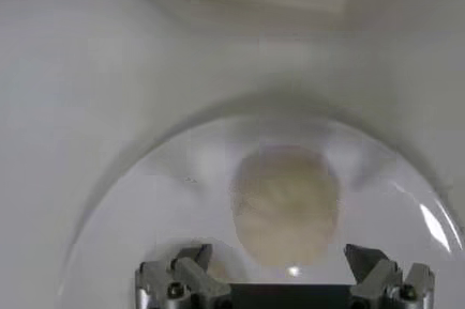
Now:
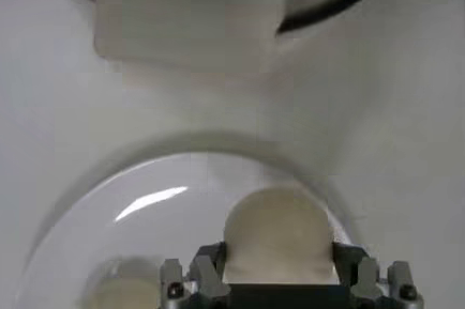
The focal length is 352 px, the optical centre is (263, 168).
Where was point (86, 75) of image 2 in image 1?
[123, 32]
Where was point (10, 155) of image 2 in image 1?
[41, 130]
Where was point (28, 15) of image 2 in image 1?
out of view
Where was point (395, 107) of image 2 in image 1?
out of view
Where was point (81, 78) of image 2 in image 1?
[118, 36]
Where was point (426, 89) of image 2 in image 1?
out of view
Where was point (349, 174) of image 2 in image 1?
[440, 139]
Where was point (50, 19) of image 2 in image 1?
out of view
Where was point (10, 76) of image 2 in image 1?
[36, 38]
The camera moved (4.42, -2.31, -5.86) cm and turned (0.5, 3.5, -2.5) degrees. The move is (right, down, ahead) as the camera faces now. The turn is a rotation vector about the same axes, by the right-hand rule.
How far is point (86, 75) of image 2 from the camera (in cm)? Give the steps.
Match in image 1: (123, 32)
Lens distortion: small
Without the rotation = (123, 32) rotated by (-0.5, -3.5, 2.5) degrees = (104, 25)
Disparity in y = 25 - 75 = -50 px
Pixels from centre = 25 - 168 = -143 px
Depth = (focal length * move down - pixels from centre * move ahead) / disparity = (352 * (-2.31) - (-143) * (-5.86)) / (-50) = (-813.12 - 837.98) / (-50) = -1651.1 / (-50) = 33.0 cm
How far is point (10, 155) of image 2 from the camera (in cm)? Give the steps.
Match in image 1: (41, 130)
Lens distortion: small
Without the rotation = (41, 130) rotated by (-0.5, -3.5, 2.5) degrees = (12, 121)
Disparity in y = 121 - 155 = -34 px
Pixels from centre = 121 - 168 = -47 px
Depth = (focal length * move down - pixels from centre * move ahead) / disparity = (352 * (-2.31) - (-47) * (-5.86)) / (-34) = (-813.12 - 275.42) / (-34) = -1088.54 / (-34) = 32.0 cm
